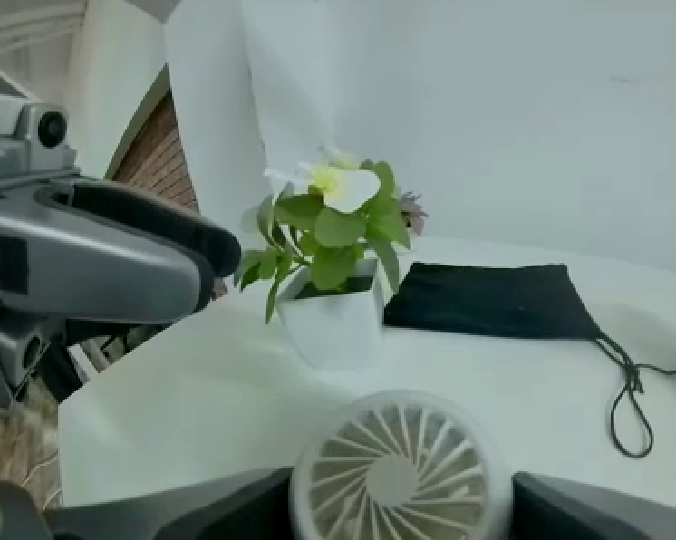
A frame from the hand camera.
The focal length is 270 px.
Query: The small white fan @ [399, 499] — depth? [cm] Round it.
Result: 5 centimetres
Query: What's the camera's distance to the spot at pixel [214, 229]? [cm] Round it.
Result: 14 centimetres
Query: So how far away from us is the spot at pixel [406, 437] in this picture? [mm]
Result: 64 millimetres
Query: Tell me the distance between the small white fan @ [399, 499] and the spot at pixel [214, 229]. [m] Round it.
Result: 0.14 metres
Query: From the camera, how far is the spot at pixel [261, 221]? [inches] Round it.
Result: 7 inches
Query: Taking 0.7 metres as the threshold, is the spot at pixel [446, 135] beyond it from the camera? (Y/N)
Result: N
